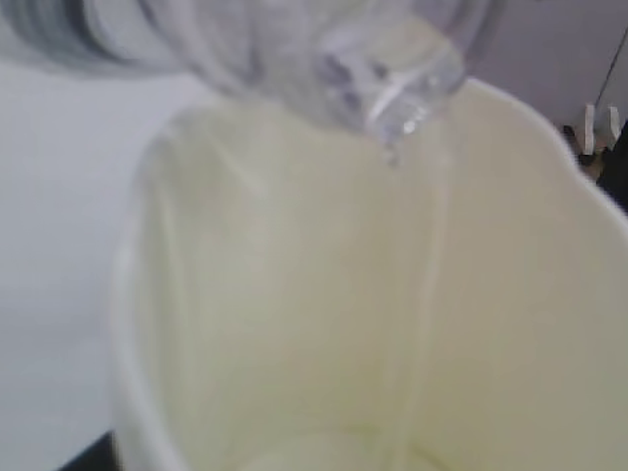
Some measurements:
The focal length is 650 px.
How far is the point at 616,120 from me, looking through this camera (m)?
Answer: The point at 616,120 has a depth from the camera of 1.880 m.
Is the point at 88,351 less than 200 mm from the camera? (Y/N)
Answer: N
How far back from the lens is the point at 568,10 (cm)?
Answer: From the viewpoint of this photo, the point at 568,10 is 166.7 cm away.
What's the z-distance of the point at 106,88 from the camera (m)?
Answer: The point at 106,88 is at a depth of 0.427 m.
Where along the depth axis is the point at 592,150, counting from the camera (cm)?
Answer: The point at 592,150 has a depth from the camera of 190.4 cm.
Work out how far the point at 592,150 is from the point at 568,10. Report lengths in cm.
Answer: distance from the point at 592,150 to the point at 568,10 is roughly 43.7 cm
